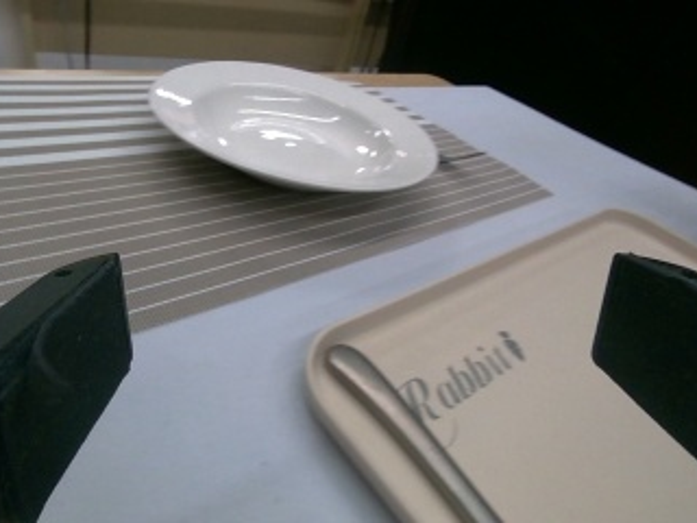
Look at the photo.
In this picture, how far from the camera is the spot at (129, 460)?
Options: 3 inches | 6 inches | 1 inch
6 inches
Need depth of the spot at (578, 181) from the camera.
Options: 80 inches | 160 inches | 40 inches | 20 inches
20 inches
Distance of the spot at (456, 334) from the lens?
Options: 6 inches | 2 inches | 10 inches | 3 inches
10 inches
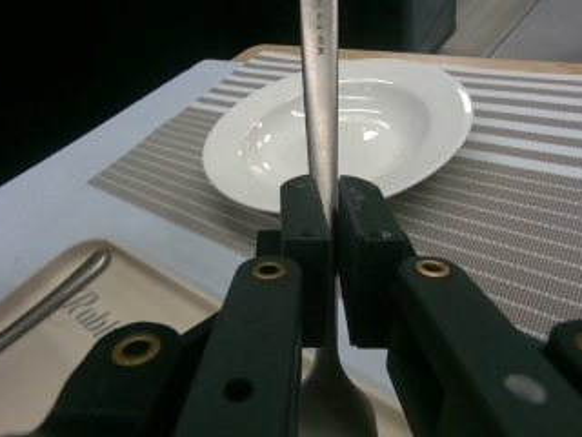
In this picture, how far from the camera is the spot at (228, 79)?
Options: 20 inches | 33 inches
20 inches
Need depth of the spot at (115, 210) from the camera.
Options: 3 inches | 14 inches | 7 inches | 2 inches
14 inches
Distance of the spot at (230, 237) from the lens?
Options: 7 inches | 36 inches | 21 inches | 12 inches
12 inches
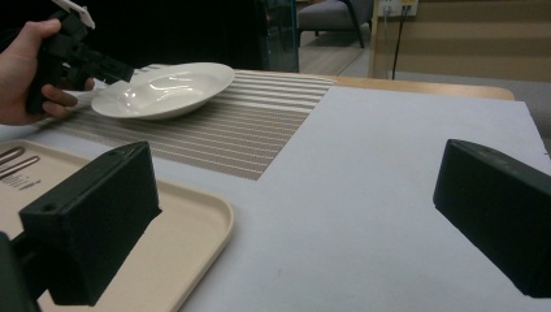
In this picture, how far from the camera is the spot at (192, 159)?
Options: 25 inches | 13 inches | 49 inches | 98 inches
13 inches
Need depth of the spot at (465, 245) from the camera.
Options: 8 inches | 2 inches | 4 inches
8 inches
Distance of the spot at (376, 273) from the lens?
Options: 15 inches | 7 inches
7 inches
